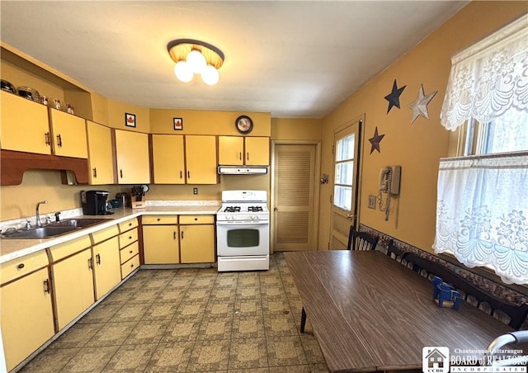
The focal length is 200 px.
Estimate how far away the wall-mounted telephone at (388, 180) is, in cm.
173.1
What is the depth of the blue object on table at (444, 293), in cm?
102.5
